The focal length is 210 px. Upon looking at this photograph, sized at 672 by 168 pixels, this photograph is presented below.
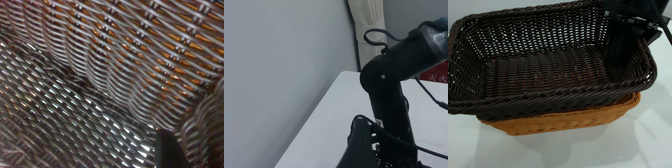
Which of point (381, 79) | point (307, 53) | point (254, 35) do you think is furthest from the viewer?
point (307, 53)

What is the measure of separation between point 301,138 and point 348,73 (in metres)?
0.358

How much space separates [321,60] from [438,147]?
553mm

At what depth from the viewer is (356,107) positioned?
2.591 feet

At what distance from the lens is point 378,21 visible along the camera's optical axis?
3.580ft

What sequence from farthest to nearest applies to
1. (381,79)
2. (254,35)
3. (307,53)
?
(307,53), (254,35), (381,79)

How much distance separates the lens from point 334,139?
70.8cm

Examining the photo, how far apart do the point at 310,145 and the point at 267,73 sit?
0.273m

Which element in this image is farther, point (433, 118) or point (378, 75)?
point (433, 118)

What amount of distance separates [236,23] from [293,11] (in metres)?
0.229

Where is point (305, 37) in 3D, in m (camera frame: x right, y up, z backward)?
(-0.121, 0.182, -0.790)

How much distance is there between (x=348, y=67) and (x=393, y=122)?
2.843ft

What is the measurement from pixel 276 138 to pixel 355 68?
71.6 cm

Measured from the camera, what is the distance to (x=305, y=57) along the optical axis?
0.809 metres

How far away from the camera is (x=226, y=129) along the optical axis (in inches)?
21.67

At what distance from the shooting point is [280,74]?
2.302ft

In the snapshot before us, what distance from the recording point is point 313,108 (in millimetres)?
931

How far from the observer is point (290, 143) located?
81.5 cm

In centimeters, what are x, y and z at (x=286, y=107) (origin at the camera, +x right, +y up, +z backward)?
(-18.4, -7.2, -75.5)

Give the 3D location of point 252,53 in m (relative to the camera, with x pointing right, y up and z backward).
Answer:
(-0.233, 0.089, -0.586)

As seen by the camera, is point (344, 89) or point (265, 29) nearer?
point (265, 29)

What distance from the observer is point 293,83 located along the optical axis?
773 millimetres
